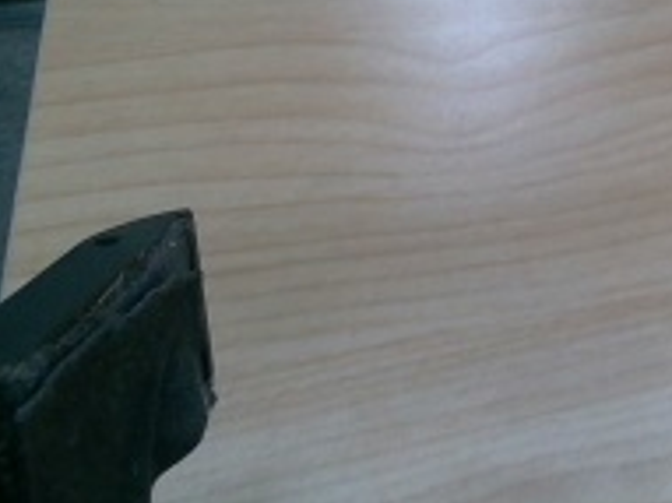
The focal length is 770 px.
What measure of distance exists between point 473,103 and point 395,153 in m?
0.024

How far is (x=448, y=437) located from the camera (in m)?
0.122

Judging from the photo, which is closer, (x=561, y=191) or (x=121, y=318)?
(x=121, y=318)

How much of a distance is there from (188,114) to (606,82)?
0.095 m

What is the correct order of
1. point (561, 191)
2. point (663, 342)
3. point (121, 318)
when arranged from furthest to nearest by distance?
1. point (561, 191)
2. point (663, 342)
3. point (121, 318)

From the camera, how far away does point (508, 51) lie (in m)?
0.180

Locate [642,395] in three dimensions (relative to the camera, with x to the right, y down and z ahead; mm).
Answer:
(52, 25, 124)

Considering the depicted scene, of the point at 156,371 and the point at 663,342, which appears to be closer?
the point at 156,371

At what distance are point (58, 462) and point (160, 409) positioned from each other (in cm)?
1.8

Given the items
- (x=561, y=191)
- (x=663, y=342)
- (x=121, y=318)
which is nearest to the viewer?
(x=121, y=318)

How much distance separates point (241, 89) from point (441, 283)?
0.067 m

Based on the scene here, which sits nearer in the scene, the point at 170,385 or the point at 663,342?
the point at 170,385

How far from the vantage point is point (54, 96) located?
17.9 centimetres

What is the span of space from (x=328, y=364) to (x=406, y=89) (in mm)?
71

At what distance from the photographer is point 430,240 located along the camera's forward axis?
0.146 m

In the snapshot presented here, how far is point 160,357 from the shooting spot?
86mm

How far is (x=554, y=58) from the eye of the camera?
0.178 m

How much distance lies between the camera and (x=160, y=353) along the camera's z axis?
3.38 inches

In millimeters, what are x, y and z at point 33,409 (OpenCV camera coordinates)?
(-23, 12, 66)

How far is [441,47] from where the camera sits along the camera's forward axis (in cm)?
18.2

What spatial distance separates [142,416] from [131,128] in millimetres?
102

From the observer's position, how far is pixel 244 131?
0.166 m

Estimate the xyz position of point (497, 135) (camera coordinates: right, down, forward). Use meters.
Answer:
(0.035, -0.025, 0.163)
